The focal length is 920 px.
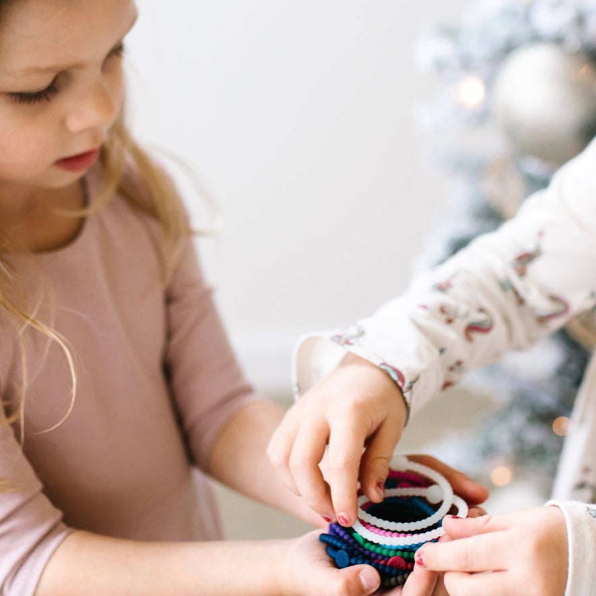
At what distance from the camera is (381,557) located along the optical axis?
2.38 ft

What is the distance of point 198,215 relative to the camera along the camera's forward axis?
2446mm

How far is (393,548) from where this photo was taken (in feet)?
2.34

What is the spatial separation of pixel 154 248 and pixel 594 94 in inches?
26.4

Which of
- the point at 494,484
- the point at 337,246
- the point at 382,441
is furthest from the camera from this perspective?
the point at 337,246

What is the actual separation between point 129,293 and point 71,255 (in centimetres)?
7

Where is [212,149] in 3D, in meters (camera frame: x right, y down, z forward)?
(-0.21, -0.37, 2.30)

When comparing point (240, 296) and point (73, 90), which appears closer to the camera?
point (73, 90)

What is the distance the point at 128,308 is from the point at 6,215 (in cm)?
15

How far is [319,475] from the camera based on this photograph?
0.74 meters

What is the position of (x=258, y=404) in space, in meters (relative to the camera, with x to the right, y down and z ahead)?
(-0.04, 0.11, 0.97)

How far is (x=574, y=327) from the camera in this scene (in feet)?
4.67

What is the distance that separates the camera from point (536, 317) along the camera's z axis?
92cm

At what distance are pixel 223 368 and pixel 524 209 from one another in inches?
14.1

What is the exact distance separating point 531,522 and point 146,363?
44 centimetres

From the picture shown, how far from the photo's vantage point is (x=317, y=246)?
2.41m

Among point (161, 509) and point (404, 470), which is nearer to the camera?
point (404, 470)

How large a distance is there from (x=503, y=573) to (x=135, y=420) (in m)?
0.42

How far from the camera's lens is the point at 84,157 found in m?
0.85

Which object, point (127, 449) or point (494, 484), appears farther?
point (494, 484)

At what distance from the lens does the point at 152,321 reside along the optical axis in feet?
3.07

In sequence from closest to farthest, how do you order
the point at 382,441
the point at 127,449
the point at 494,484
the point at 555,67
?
1. the point at 382,441
2. the point at 127,449
3. the point at 555,67
4. the point at 494,484

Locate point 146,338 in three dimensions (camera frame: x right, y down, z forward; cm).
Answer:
(-15, 4, 93)
